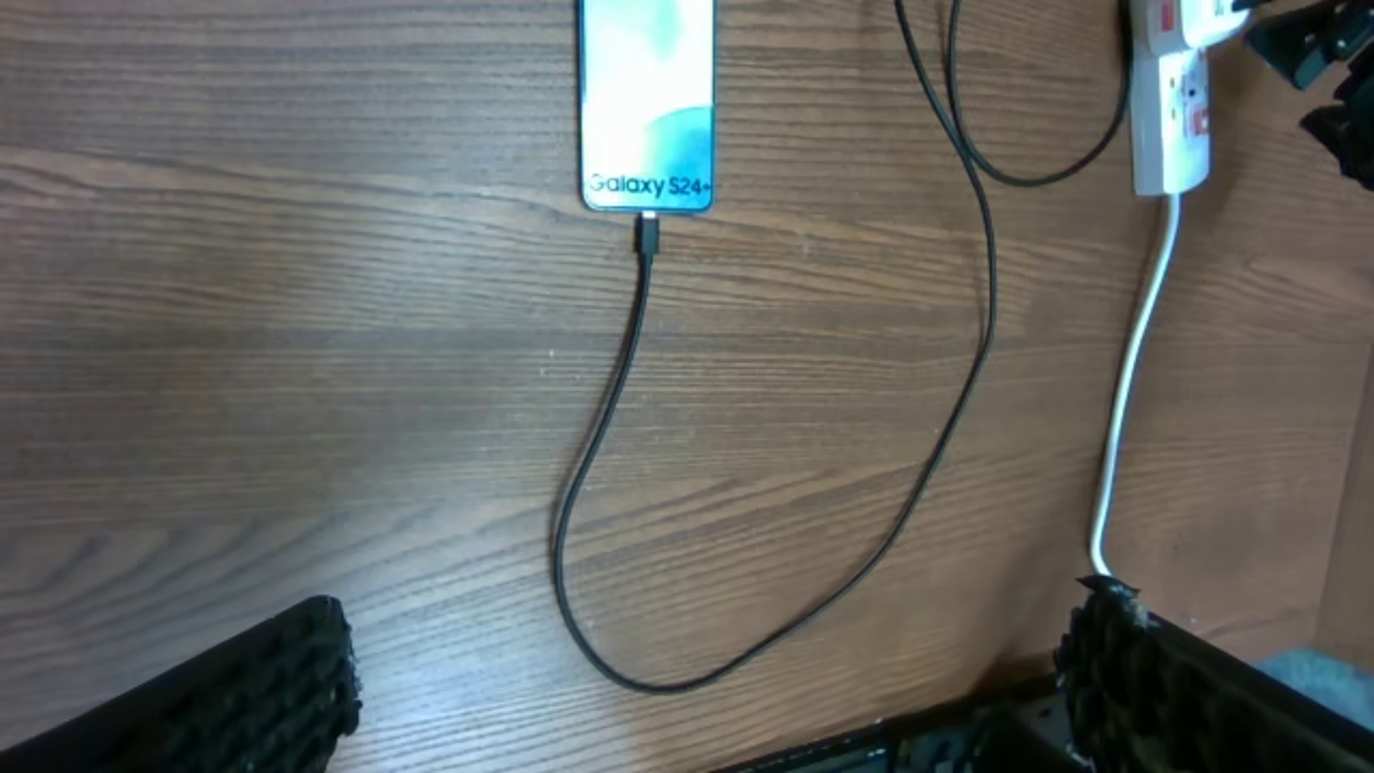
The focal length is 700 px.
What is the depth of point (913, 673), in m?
0.54
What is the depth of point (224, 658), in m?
0.07
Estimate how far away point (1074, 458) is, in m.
0.58
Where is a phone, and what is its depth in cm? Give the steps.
Location: (647, 35)
Endpoints: (582, 106), (713, 106)
Span in pixels = 713 - 582 = 131 px
True span ≈ 7.3 cm
Distance = focal length · true span / span in pixels = 700 · 7.3 / 131 = 39.0 cm
